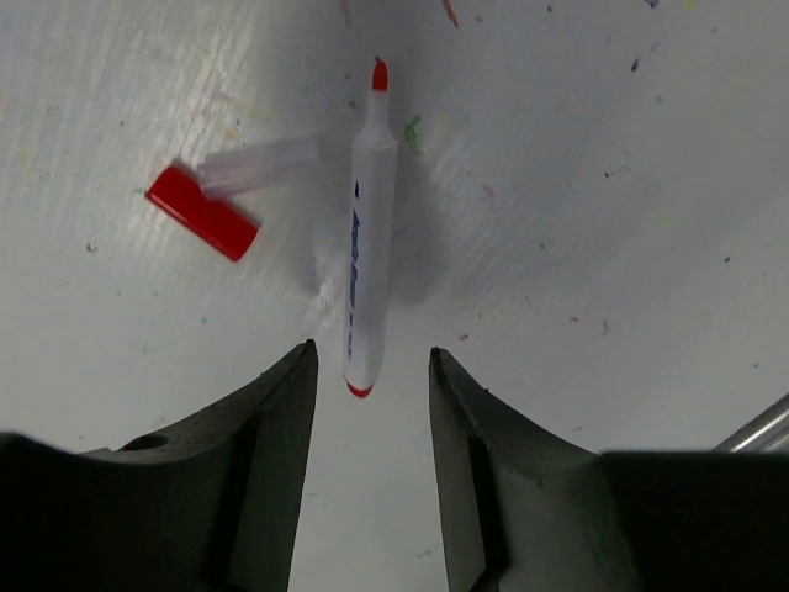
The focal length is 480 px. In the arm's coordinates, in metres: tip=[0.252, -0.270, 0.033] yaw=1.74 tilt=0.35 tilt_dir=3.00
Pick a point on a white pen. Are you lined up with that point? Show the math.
White pen: at (374, 160)
Spot straight below the gripper: (369, 319)
Gap right in the picture ~ 0.003 m
Gap up in the picture ~ 0.054 m
Picture right, in the arm's axes = (cos(yaw), sin(yaw)) = (cos(1.74), sin(1.74)) = (-0.168, 0.986)
Picture up, in the arm's axes = (-sin(yaw), cos(yaw)) = (-0.986, -0.168)
Move = gap right * picture right + gap up * picture up = 0.003 * (-0.168, 0.986) + 0.054 * (-0.986, -0.168) = (-0.054, -0.006) m
New position = tip + move = (0.252, -0.270) + (-0.054, -0.006) = (0.198, -0.276) m
Distance to move = sqrt((-0.054)**2 + (-0.006)**2) = 0.054 m
Lined up (within 0.02 m)? 0.054 >= 0.02, so no
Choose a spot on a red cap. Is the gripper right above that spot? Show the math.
Red cap: at (217, 222)
Spot straight below the gripper: (369, 319)
Gap right in the picture ~ -0.043 m
Gap up in the picture ~ 0.039 m
Picture right, in the arm's axes = (cos(yaw), sin(yaw)) = (cos(1.74), sin(1.74)) = (-0.168, 0.986)
Picture up, in the arm's axes = (-sin(yaw), cos(yaw)) = (-0.986, -0.168)
Move = gap right * picture right + gap up * picture up = -0.043 * (-0.168, 0.986) + 0.039 * (-0.986, -0.168) = (-0.031, -0.049) m
New position = tip + move = (0.252, -0.270) + (-0.031, -0.049) = (0.221, -0.319) m
Distance to move = sqrt((-0.031)**2 + (-0.049)**2) = 0.058 m
Lined up (within 0.02 m)? 0.058 >= 0.02, so no
